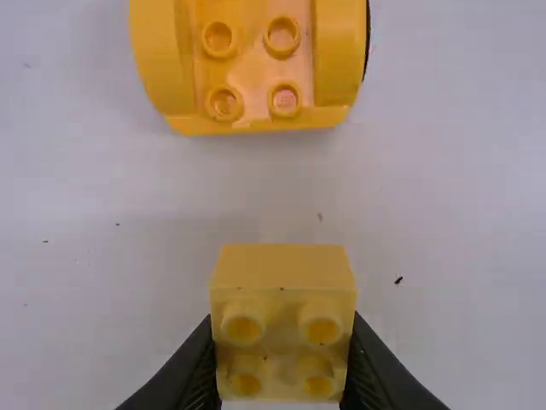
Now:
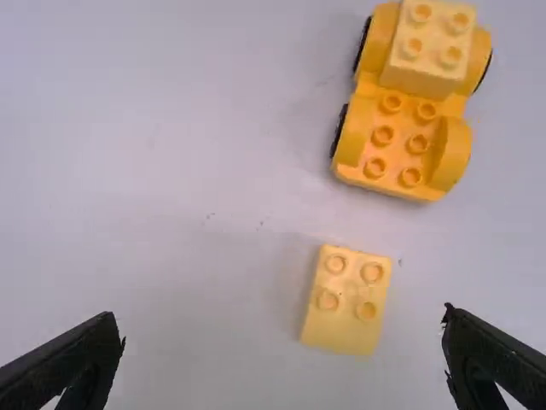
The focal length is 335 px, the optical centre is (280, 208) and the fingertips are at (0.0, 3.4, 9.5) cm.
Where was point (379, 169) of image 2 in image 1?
[232, 104]
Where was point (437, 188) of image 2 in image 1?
[332, 103]
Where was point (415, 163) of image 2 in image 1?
[287, 72]
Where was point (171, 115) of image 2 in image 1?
out of view
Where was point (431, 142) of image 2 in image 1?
[304, 23]
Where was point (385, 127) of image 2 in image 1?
[215, 26]
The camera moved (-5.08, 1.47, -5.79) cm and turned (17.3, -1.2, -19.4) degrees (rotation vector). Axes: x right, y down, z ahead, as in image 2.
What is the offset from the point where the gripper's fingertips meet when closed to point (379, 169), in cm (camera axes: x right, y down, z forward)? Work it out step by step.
Same point in image 1: (232, 104)
Lens distortion: small
With the camera's turn undone = (232, 104) rotated by (-17.3, 1.2, 19.4) degrees = (260, 198)
Shift in x = 260 - 379 = -119 px
Pixels from centre = 260 - 280 = -20 px
Depth = (focal length · move right - pixels from centre · move ahead) / shift = (335 · (-5.08) - (-20) · (-5.79)) / (-119) = (-1701.8 - 115.8) / (-119) = -1817.6 / (-119) = 15.3 cm
Right of the camera = (x - centre x) · depth / focal length = (379 - 280) · 15.3 / 335 = 4.5 cm
Down from the camera = (y - centre y) · depth / focal length = (169 - 208) · 15.3 / 335 = -1.8 cm
From the fingertips = (right, down, depth) - fingertips = (4.5, -1.8, 15.3) - (0.0, 3.4, 9.5) = (4.5, -5.2, 5.8) cm
Between the fingers? no
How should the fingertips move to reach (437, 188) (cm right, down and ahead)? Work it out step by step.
Same point in image 1: (332, 103)
Lens distortion: small
With the camera's turn undone = (332, 103) rotated by (-17.3, 1.2, 19.4) degrees = (351, 229)
Shift in x = 351 - 437 = -86 px
Pixels from centre = 351 - 280 = 71 px
Depth = (focal length · move right - pixels from centre · move ahead) / shift = (335 · (-5.08) - 71 · (-5.79)) / (-86) = (-1701.8 - (-411.09)) / (-86) = -1290.71 / (-86) = 15.0 cm
Right of the camera = (x - centre x) · depth / focal length = (437 - 280) · 15.0 / 335 = 7.0 cm
Down from the camera = (y - centre y) · depth / focal length = (188 - 208) · 15.0 / 335 = -0.9 cm
From the fingertips = (right, down, depth) - fingertips = (7.0, -0.9, 15.0) - (0.0, 3.4, 9.5) = (7.0, -4.3, 5.5) cm
Between the fingers? no
